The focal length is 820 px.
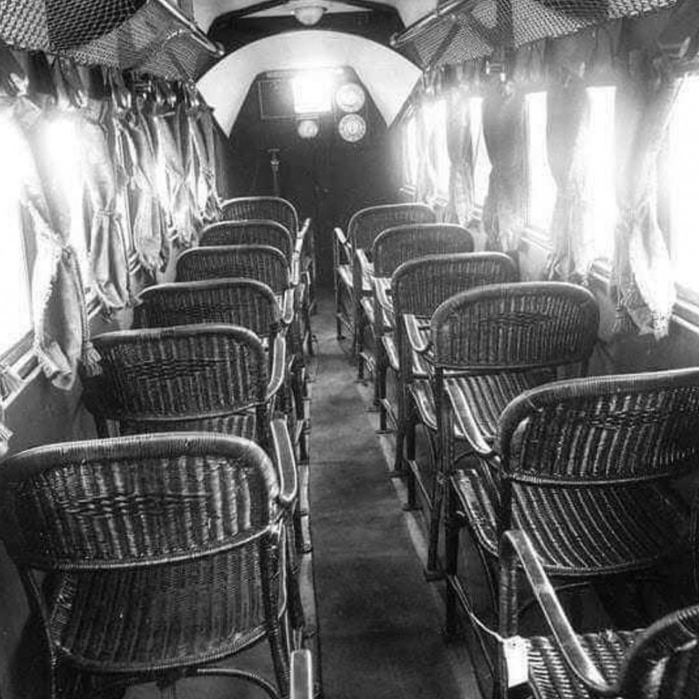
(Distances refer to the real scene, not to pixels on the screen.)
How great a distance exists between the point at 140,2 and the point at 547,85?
1.70 metres

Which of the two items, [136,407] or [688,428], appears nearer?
[688,428]

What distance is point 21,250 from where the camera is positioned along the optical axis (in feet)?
9.35

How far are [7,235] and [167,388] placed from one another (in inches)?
33.2

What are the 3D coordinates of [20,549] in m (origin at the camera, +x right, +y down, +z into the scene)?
(-0.66, 0.40, 1.65)

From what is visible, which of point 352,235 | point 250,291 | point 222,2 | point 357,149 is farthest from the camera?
point 357,149

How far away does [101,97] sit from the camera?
3.96 meters

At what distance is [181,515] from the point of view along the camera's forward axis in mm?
1628

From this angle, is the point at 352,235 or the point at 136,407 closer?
the point at 136,407

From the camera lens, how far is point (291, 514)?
2.85 metres

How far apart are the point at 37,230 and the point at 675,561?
6.69 ft

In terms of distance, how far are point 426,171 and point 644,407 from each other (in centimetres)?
533

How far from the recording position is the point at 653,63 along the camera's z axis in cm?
251

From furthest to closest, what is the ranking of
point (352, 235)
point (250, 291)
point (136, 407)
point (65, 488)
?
1. point (352, 235)
2. point (250, 291)
3. point (136, 407)
4. point (65, 488)

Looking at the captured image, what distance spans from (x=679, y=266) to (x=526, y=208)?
1945 mm

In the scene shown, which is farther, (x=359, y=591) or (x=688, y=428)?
(x=359, y=591)

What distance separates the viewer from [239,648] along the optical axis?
1.76 metres

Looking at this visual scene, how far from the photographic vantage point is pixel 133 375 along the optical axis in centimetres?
252

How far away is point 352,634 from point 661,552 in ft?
3.60

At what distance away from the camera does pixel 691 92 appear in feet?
9.10

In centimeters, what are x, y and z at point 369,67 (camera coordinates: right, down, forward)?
(19, -271, 793)

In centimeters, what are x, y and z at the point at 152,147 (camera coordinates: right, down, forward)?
(-116, -119, 484)

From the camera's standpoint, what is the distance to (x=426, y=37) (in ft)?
16.1
